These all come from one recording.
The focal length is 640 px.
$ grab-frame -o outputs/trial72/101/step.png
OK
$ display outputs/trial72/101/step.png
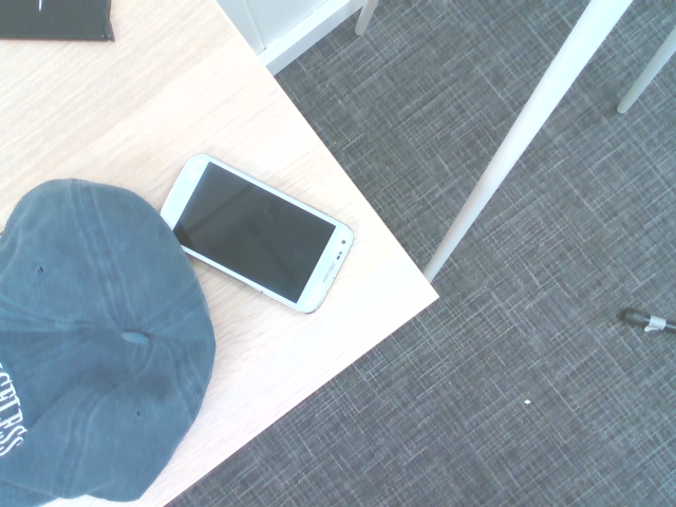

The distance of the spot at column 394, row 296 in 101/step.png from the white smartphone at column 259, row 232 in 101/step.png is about 0.102 m.
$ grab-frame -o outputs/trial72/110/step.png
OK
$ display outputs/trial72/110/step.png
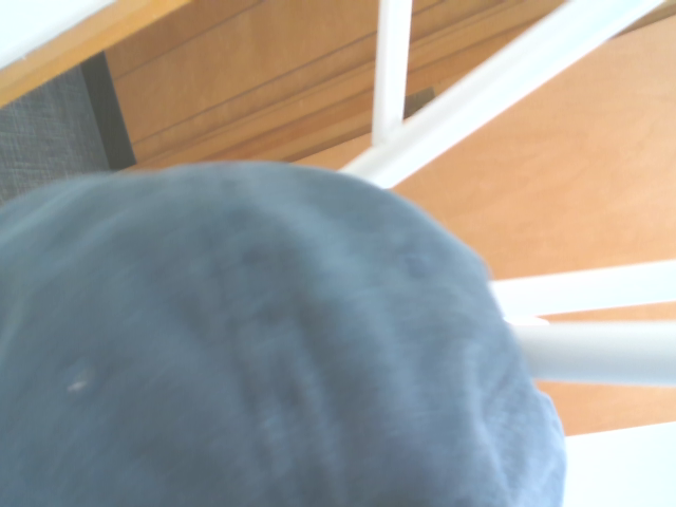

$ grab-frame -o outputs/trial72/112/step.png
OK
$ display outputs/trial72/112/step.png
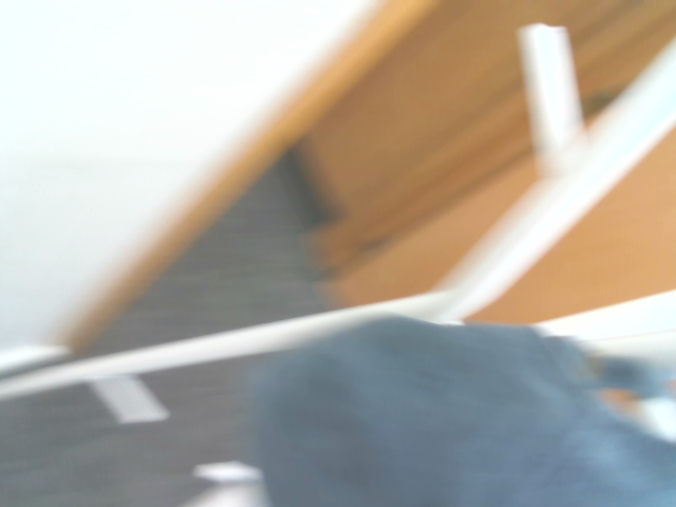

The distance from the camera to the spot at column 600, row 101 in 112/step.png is 1.233 m.
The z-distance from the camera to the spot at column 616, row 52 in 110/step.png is 1.183 m.
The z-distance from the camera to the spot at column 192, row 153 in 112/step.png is 0.672 m.
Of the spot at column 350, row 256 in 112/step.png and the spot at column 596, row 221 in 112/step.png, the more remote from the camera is the spot at column 350, row 256 in 112/step.png.
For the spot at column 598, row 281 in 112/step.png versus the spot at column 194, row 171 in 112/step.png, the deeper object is the spot at column 598, row 281 in 112/step.png.
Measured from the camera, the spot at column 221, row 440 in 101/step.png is 0.436 m away.
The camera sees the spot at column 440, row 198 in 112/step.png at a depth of 1.368 m.
